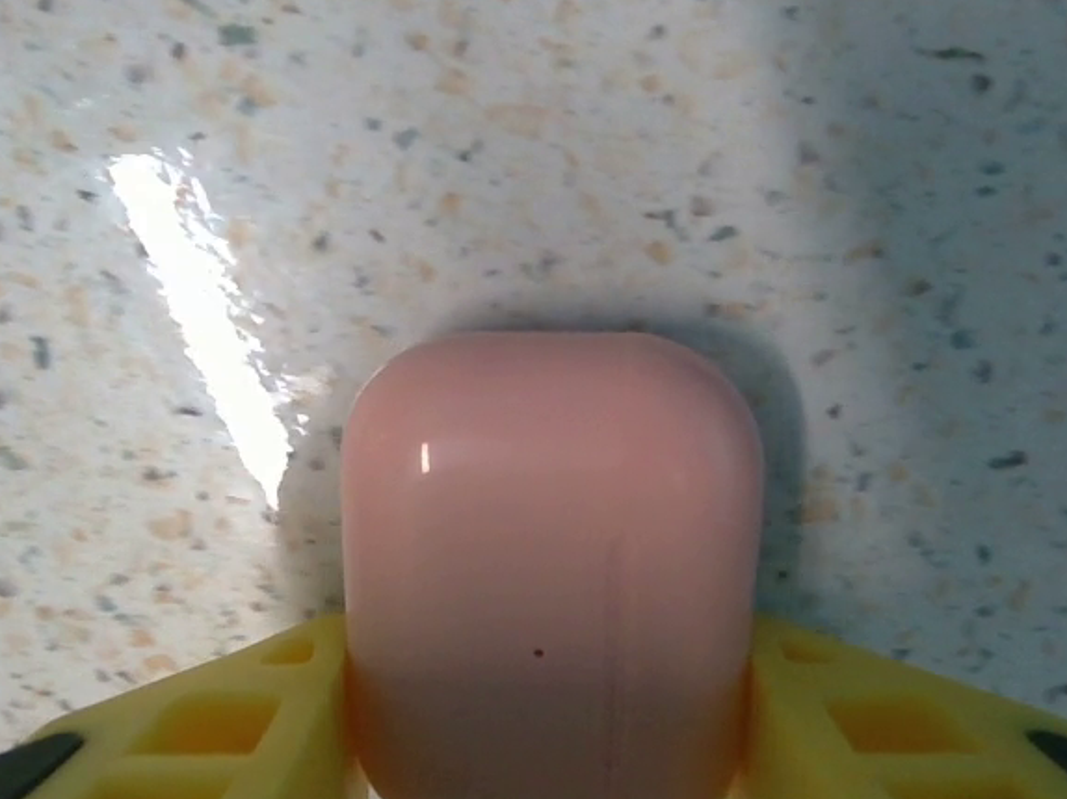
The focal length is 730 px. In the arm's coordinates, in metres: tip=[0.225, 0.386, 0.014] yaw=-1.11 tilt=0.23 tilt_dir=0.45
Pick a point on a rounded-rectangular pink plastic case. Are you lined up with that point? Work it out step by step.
Rounded-rectangular pink plastic case: pixel (553, 582)
Going straight down, the gripper lands at: (546, 654)
Offset right in the picture: about 0.001 m
Offset up in the picture: about 0.020 m
Picture right, in the arm's axes = (cos(yaw), sin(yaw)) = (cos(-1.11), sin(-1.11)) = (0.445, -0.896)
Picture up, in the arm's axes = (-sin(yaw), cos(yaw)) = (0.896, 0.445)
Move = offset right * picture right + offset up * picture up = 0.001 * (0.445, -0.896) + 0.020 * (0.896, 0.445) = (0.018, 0.008) m
Target = tip + move = (0.225, 0.386) + (0.018, 0.008) = (0.243, 0.394) m
Length of the move = sqrt(0.018^2 + 0.008^2) = 0.01970 m
Lined up (within 0.02 m)? 0.01970 < 0.02, so yes
